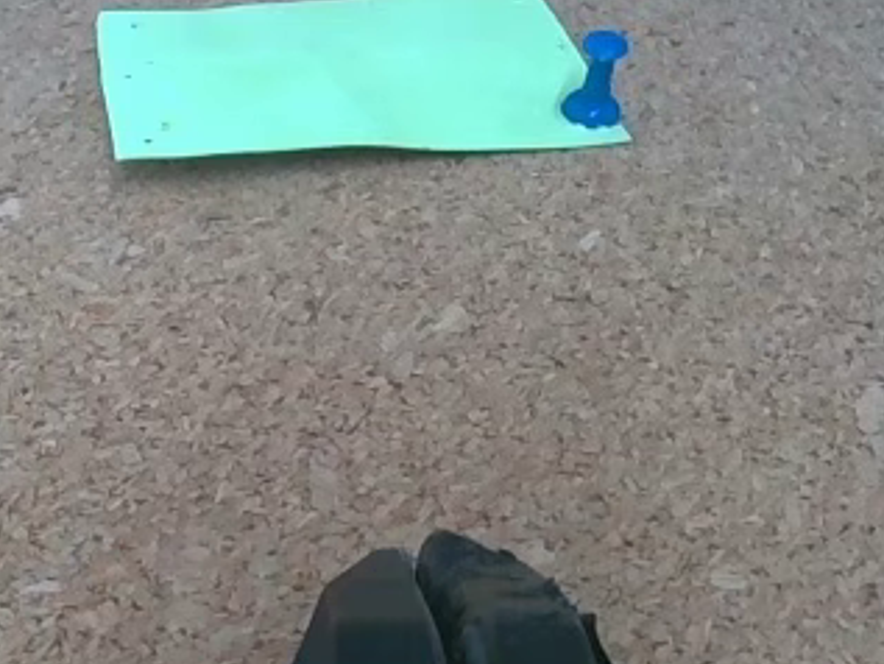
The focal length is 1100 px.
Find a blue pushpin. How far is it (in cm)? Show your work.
Pixel: (600, 76)
Opposite edges: (589, 126), (600, 32)
Apparent size = sqrt((600 - 589)**2 + (126 - 32)**2) = 95 px
Real size ~ 1.3 cm
Depth = focal length * real size / apparent size = 1100 * 1.3 / 95 = 15.1 cm
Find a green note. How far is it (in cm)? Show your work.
Pixel: (349, 71)
Opposite edges: (102, 79), (621, 64)
Apparent size = sqrt((621 - 102)**2 + (79 - 64)**2) = 519 px
Real size ~ 7.6 cm
Depth = focal length * real size / apparent size = 1100 * 7.6 / 519 = 16.1 cm
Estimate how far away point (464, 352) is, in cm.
12.9
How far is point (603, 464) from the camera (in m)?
0.119
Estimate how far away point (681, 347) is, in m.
0.131
